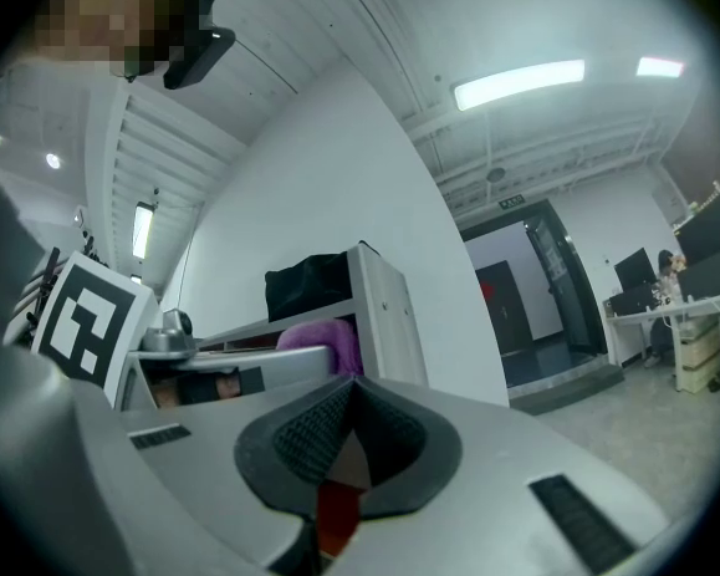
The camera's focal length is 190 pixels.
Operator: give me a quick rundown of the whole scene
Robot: Wide fisheye view of an indoor workspace with white walls, a white ceiling and bright light panels. The gripper's dark jaws are at the bottom, with a black-and-white square marker on the left and a cabinet holding a black item and something purple near the middle. On the right there's an open doorway and a person by a desk with monitors.
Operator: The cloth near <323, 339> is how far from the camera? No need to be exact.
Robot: 14 centimeters
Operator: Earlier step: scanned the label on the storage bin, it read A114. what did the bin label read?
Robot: The bin label read A114.
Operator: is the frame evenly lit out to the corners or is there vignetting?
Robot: dark vignetting at the corners
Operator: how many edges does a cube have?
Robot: A cube has 12 edges.
